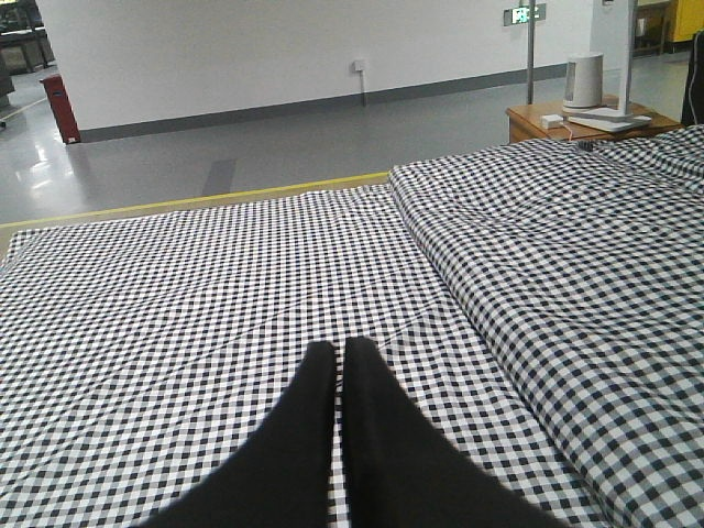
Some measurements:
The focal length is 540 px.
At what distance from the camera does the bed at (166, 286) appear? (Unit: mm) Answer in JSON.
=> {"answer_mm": 1132}
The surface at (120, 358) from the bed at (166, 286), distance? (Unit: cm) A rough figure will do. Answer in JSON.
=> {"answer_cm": 24}
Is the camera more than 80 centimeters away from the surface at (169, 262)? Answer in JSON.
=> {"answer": true}
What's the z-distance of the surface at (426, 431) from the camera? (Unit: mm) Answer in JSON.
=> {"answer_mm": 79}
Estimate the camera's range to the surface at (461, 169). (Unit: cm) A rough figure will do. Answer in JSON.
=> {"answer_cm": 134}
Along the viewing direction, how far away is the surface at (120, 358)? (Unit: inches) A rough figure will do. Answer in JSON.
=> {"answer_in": 36}
